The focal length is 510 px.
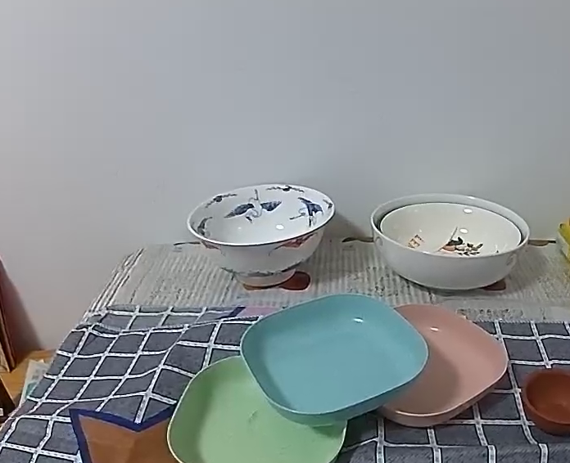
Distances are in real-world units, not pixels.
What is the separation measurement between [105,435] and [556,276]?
55.9 centimetres

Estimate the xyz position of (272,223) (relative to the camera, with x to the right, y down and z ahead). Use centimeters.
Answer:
(-1.8, -1.1, 69.3)

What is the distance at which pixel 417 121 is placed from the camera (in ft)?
2.160

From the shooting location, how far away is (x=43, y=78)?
67.9 centimetres

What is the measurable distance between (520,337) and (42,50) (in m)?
0.748

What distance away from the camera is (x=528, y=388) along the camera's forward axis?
377 millimetres

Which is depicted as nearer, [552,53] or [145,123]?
[552,53]

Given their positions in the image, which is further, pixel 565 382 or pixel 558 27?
pixel 558 27

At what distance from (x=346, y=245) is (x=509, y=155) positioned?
0.264 meters

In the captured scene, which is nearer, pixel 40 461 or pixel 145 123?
pixel 40 461

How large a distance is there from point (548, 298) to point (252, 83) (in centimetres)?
47.0

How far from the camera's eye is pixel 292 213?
2.251 feet

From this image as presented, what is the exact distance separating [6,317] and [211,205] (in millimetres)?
500

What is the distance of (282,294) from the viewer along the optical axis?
59.6 centimetres

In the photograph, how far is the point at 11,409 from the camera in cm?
69.6

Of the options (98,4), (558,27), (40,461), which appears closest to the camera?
(40,461)

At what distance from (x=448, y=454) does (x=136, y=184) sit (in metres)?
0.577

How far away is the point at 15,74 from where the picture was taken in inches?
26.69

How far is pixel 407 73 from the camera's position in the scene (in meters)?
0.636

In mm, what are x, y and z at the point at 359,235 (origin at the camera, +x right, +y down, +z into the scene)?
(106, 6, 725)

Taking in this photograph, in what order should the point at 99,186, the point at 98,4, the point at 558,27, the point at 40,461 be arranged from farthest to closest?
the point at 99,186 > the point at 98,4 > the point at 558,27 > the point at 40,461

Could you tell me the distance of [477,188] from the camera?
0.680 m

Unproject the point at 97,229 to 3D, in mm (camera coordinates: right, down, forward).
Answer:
(-297, -15, 764)
